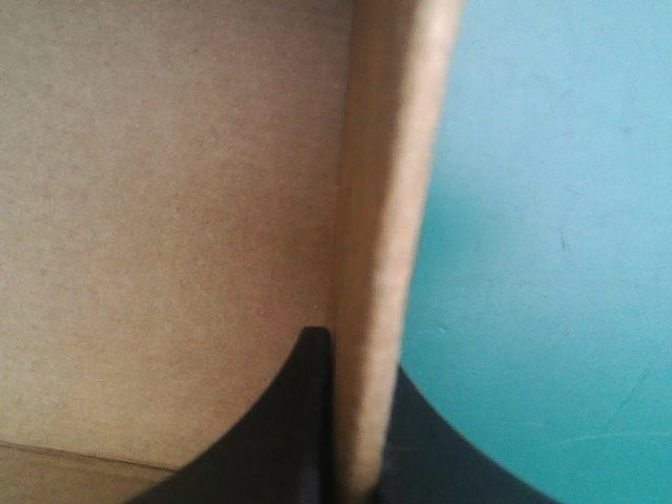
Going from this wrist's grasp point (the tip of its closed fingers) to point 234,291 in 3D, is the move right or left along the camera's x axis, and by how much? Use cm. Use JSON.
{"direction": "left", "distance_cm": 3.4}

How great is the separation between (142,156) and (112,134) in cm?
1.1

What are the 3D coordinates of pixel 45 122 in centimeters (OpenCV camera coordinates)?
(-8.7, -3.2, 15.8)

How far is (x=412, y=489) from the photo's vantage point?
6.2cm

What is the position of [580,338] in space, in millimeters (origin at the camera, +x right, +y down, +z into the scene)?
(80, 36, 171)

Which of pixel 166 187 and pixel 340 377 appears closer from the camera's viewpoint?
pixel 340 377

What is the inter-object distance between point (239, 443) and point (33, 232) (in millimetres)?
129

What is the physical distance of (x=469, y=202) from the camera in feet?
0.53

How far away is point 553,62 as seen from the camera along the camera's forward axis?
0.15 metres

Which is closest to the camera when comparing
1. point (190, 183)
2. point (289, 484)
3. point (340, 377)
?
point (289, 484)

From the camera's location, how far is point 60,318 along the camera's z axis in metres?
0.17

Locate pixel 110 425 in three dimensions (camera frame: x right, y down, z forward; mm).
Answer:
(-78, 69, 182)

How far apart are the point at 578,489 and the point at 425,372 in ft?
0.23

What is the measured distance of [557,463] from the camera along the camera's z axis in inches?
7.15

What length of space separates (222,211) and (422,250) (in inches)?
2.55

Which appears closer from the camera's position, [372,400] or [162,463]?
[372,400]

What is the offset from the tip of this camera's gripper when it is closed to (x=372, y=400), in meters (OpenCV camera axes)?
(0.004, -0.005, -0.042)

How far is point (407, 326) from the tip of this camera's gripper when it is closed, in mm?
56

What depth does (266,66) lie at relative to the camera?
0.15 metres

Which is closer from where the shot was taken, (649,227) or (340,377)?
(340,377)

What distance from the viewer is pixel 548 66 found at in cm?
15.1

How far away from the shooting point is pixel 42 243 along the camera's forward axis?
0.550 ft

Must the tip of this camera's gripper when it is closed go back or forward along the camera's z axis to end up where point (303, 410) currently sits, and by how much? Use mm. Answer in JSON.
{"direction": "back", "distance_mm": 40}

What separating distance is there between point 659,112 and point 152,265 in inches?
6.31

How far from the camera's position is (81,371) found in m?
0.18

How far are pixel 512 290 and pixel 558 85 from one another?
0.06 meters

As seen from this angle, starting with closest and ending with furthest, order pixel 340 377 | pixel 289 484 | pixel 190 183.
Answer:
pixel 289 484, pixel 340 377, pixel 190 183
